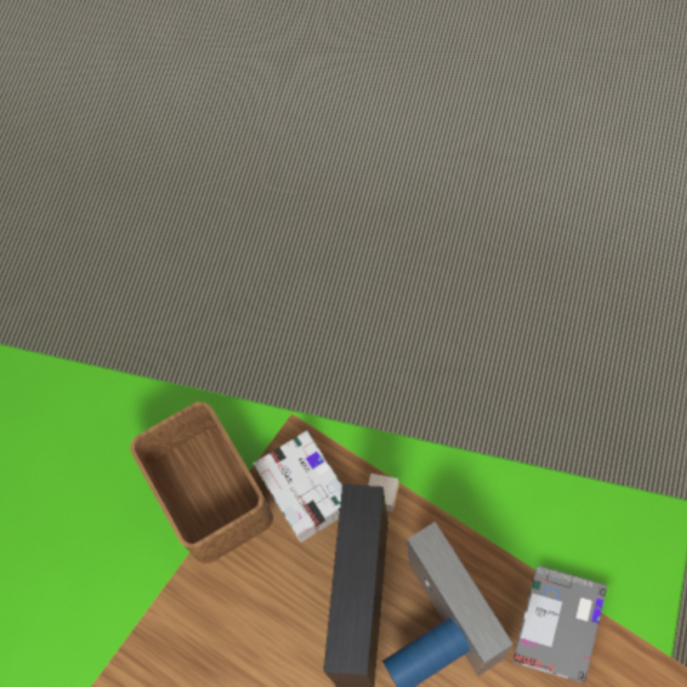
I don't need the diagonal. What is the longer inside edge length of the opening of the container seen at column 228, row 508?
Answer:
4 inches.
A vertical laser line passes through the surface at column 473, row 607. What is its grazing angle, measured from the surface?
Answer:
90°.
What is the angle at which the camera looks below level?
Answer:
68°.
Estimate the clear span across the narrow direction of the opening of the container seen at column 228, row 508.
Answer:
3 inches.
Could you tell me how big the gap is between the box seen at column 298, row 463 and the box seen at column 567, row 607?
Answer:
7 inches.
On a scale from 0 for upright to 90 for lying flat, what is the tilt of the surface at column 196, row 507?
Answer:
90°.
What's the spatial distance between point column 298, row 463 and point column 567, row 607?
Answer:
10 inches.
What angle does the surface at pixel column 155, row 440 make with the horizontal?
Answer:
90°.
